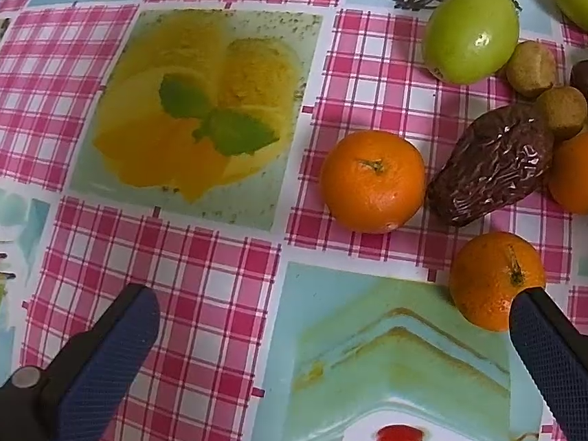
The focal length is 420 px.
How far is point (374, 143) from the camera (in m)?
0.152
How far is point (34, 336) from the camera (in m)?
0.160
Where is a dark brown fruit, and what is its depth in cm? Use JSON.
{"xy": [501, 159], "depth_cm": 14.8}
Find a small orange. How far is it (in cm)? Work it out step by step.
Position in the image: (375, 174)
Edges: (320, 176), (425, 187)
Size in pixels = √((425 - 320)² + (187 - 176)²) = 106 px
Physical size ≈ 3.8 cm
Depth = focal length × physical size / size in pixels = 420 × 3.8 / 106 = 15.1 cm
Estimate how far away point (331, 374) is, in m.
0.150
